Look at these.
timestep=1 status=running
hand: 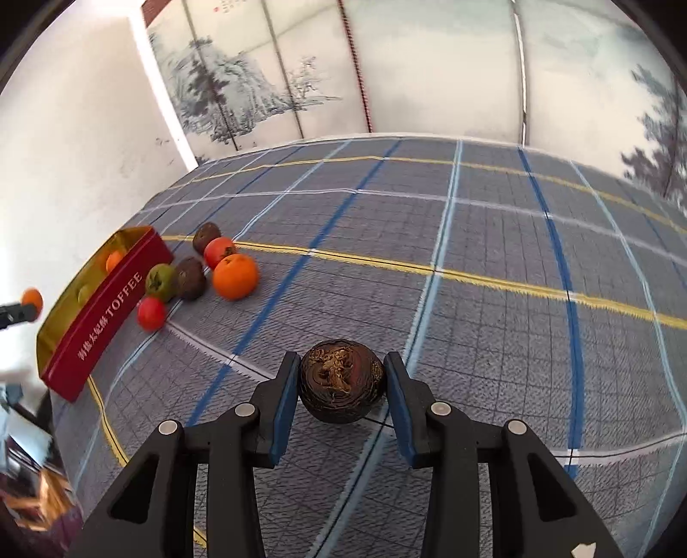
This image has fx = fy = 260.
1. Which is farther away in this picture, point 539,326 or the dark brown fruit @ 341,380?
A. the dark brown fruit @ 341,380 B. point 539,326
B.
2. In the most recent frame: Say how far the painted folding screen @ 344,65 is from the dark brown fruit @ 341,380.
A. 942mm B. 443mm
A.
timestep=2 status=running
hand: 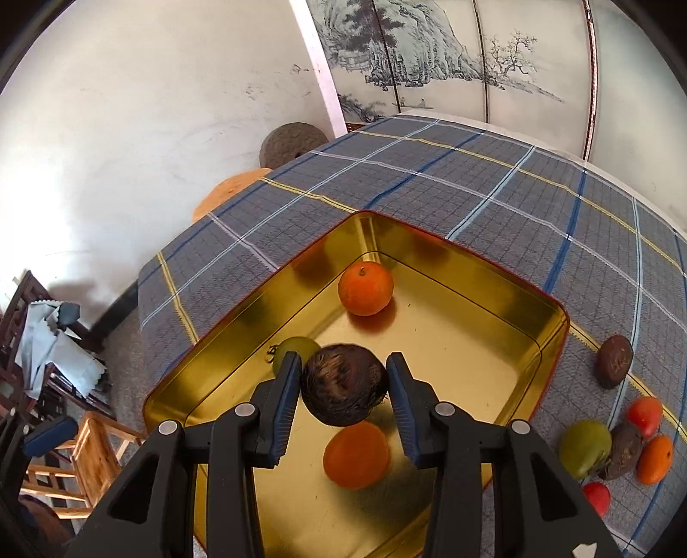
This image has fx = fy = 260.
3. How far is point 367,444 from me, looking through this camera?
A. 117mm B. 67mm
A.
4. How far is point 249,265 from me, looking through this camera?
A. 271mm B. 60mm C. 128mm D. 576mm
A.
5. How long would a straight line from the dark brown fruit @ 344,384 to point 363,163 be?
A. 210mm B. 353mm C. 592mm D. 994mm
B.
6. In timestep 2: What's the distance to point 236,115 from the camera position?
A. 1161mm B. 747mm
A.
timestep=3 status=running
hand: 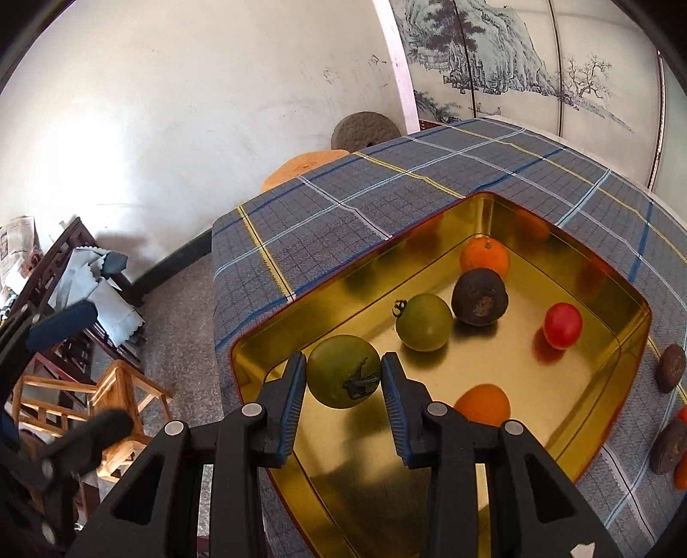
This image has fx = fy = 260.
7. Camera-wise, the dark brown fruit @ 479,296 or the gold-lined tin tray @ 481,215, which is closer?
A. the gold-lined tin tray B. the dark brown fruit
B.
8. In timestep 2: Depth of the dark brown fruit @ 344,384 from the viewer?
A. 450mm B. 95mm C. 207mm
B.
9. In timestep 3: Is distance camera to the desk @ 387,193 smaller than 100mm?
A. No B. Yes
A.
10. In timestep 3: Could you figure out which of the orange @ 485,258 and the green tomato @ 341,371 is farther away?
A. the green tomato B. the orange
B.
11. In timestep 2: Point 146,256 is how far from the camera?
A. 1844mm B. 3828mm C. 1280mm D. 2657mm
C.
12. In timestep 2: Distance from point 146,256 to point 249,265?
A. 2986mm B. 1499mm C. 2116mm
B.
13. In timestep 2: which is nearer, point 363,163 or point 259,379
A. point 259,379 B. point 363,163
A.
